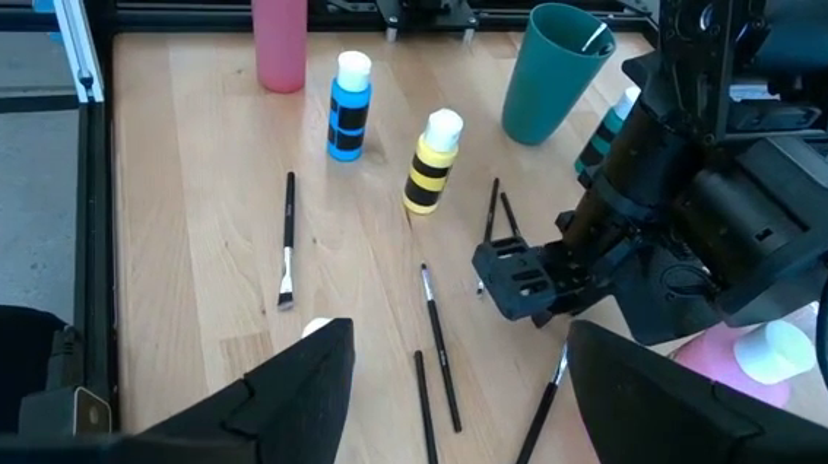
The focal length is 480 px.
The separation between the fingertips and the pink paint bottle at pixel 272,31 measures 43 centimetres.
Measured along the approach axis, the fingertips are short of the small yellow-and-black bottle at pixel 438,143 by 28 centimetres.
